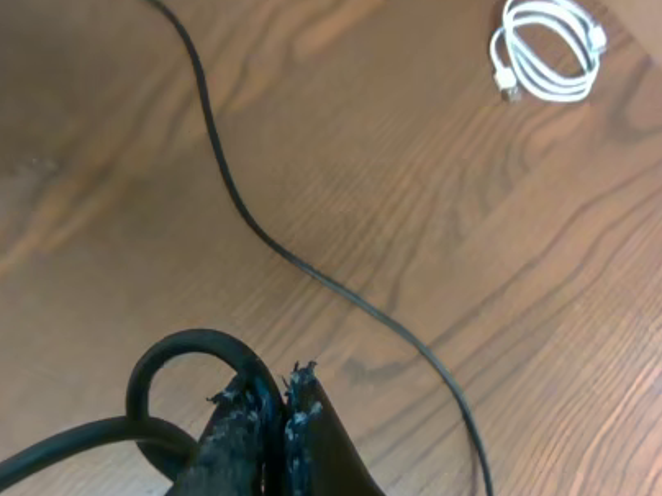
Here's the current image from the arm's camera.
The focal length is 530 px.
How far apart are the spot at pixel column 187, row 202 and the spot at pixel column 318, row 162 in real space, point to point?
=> 98 millimeters.
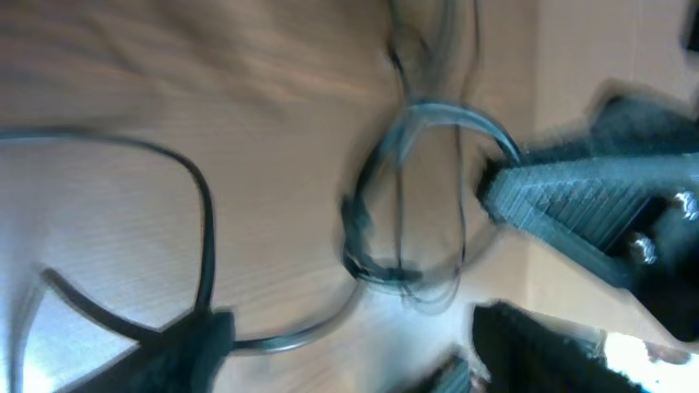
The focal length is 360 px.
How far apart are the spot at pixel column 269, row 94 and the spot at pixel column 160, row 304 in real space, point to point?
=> 170 millimeters.
